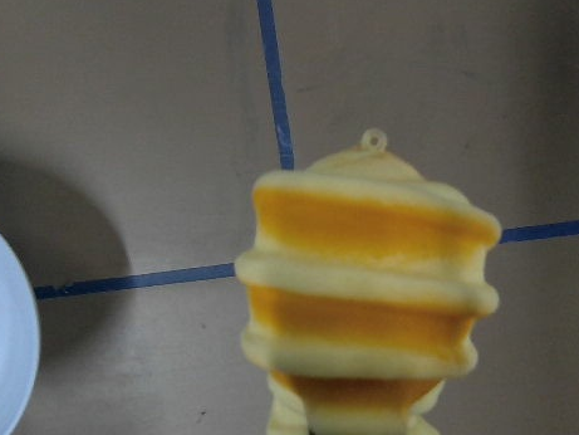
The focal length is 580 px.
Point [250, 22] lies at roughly 40.2 centimeters from the camera.
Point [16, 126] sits 42.9 centimeters from the camera.
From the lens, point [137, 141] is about 42.2 centimeters away.
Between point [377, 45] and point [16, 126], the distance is 26.2 centimeters.
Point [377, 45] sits 39.6 centimeters from the camera.
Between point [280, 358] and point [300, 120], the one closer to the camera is point [280, 358].
